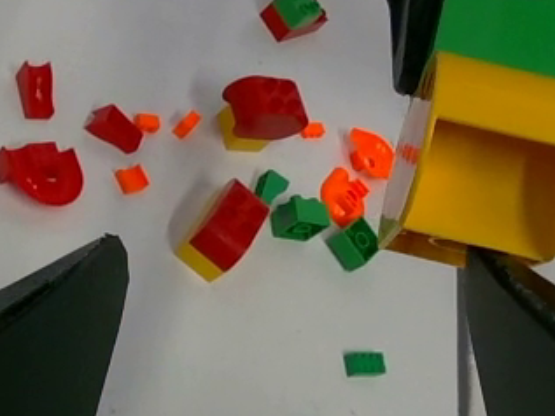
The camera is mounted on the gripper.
I'm trying to figure out if the spot at pixel <28, 252> or the spot at pixel <147, 152> is closer to the camera. Which? Return JSON.
Answer: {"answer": "spot at pixel <28, 252>"}
Now find how far the spot at pixel <28, 252> is from the spot at pixel <147, 152>. (in millimeters) Return JSON.
Answer: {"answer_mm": 114}
I'd like the distance from the camera to the spot at pixel <251, 399>. (in millimeters) Return JSON.
Answer: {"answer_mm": 444}
Depth of the spot at pixel <291, 44> from the viewer, in millimeters? Return JSON.
Answer: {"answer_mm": 630}
Which sits further from the lens, the spot at pixel <489, 91> or the spot at pixel <207, 179>? Return JSON.
Answer: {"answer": "spot at pixel <207, 179>"}
What's the range from the camera to the spot at pixel <177, 339>, in millimeters? Return JSON.
Answer: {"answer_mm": 431}
